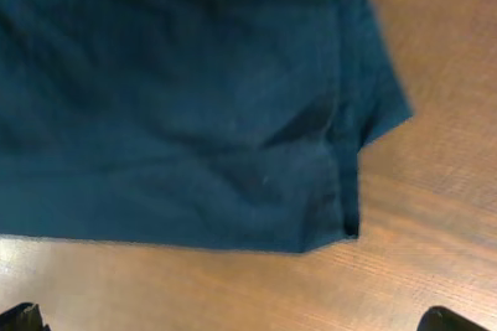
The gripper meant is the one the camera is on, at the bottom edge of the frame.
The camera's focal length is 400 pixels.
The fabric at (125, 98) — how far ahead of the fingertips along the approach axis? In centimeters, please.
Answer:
20.2 cm
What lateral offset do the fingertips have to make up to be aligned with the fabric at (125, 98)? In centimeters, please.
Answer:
Left 7.4 cm
